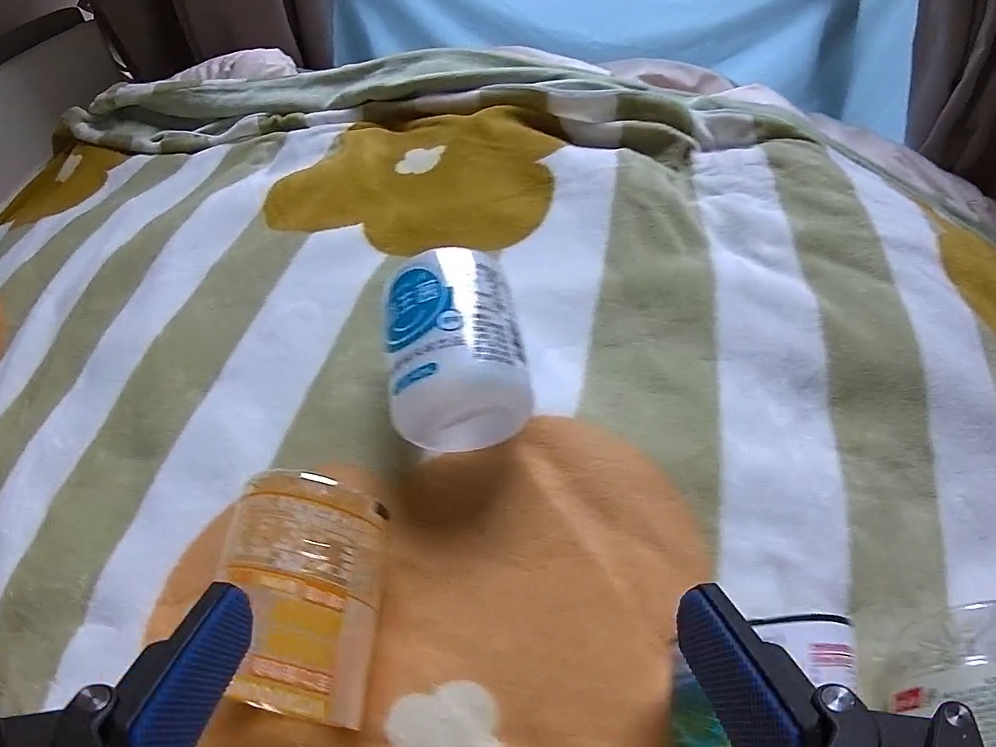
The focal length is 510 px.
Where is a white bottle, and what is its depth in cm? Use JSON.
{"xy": [457, 375], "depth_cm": 19.3}
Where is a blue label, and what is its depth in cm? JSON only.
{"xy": [416, 299], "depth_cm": 21.1}
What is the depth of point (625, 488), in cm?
21.3
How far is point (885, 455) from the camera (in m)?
0.196
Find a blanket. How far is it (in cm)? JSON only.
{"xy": [811, 390], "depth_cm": 22.3}
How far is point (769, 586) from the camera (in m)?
0.176
